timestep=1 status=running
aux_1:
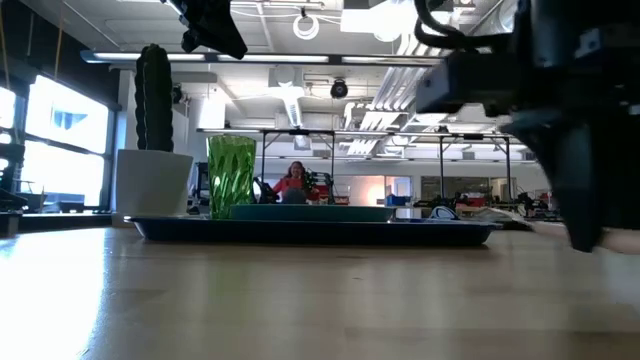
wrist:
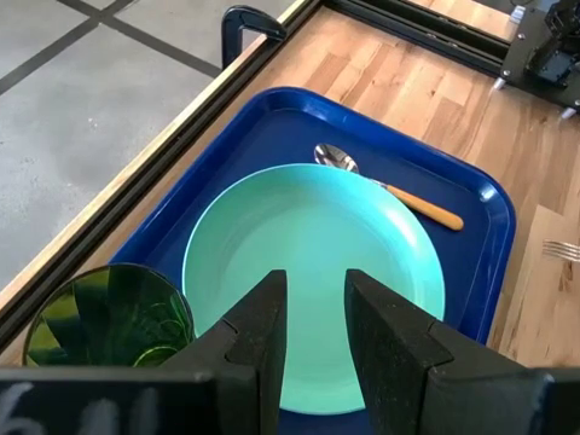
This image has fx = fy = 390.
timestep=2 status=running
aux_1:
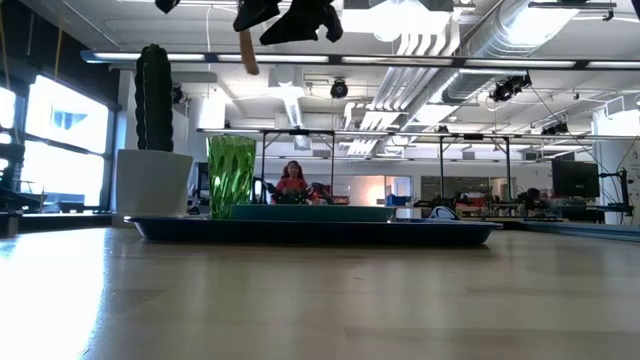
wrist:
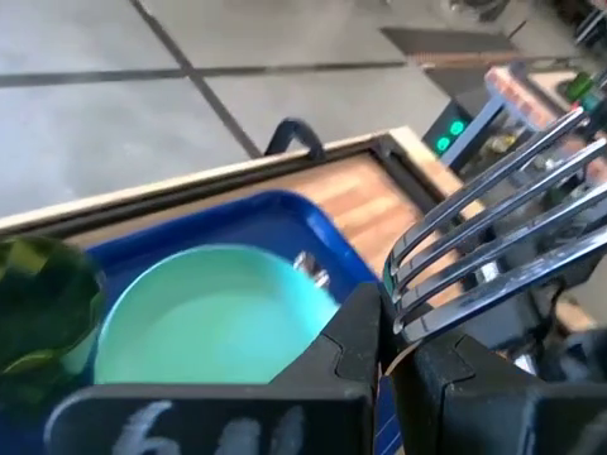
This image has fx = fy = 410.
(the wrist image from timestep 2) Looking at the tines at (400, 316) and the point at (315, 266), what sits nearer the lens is the tines at (400, 316).
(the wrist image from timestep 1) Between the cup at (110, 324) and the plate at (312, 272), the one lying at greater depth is the plate.
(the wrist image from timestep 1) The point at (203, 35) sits 75.8 inches from the camera.
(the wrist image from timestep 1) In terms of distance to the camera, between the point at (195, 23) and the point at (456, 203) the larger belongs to the point at (195, 23).
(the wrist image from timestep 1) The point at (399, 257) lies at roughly 16.6 inches from the camera.
